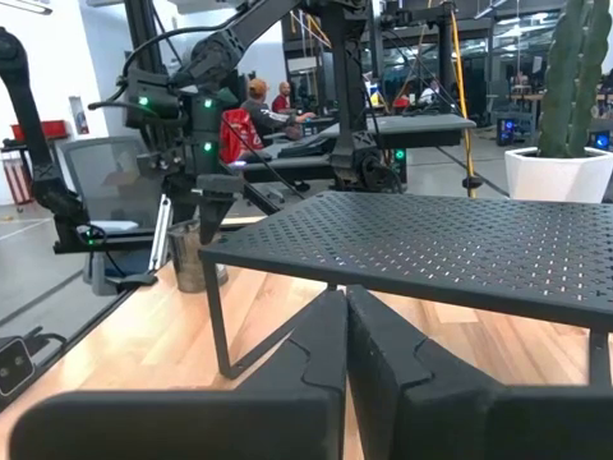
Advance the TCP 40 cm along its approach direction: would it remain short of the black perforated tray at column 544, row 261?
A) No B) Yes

A

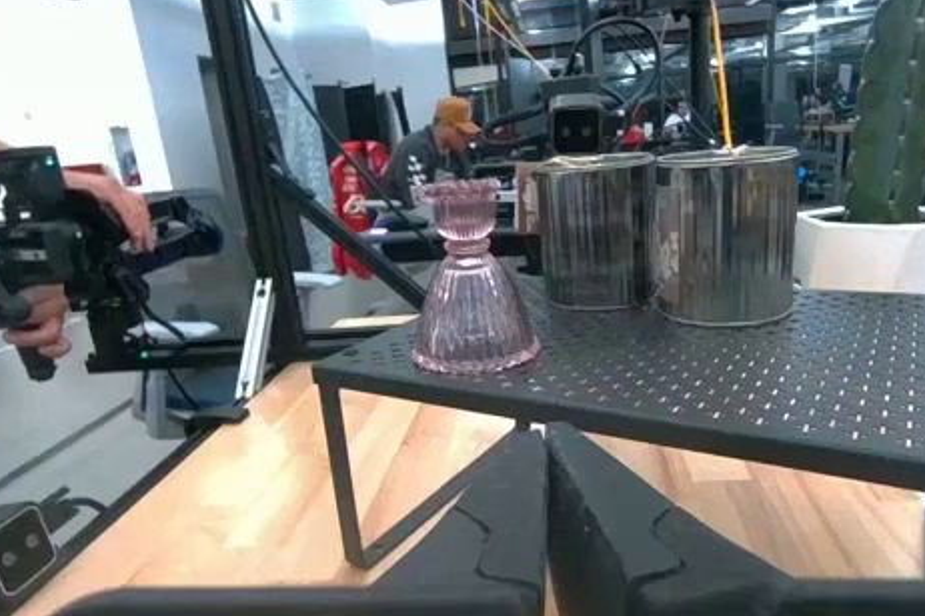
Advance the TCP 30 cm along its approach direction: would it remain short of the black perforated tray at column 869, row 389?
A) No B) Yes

A

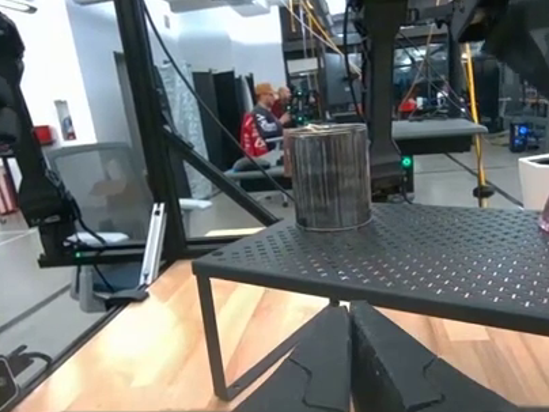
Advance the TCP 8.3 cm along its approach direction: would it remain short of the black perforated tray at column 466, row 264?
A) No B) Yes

B

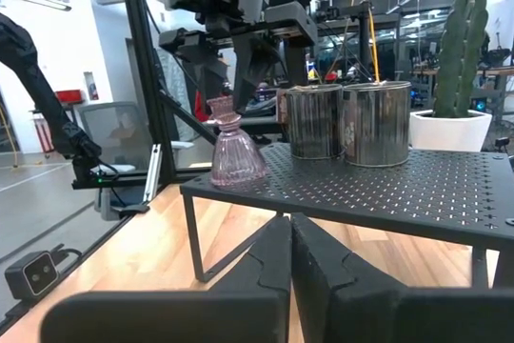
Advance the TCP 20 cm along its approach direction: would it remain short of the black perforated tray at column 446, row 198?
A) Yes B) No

B

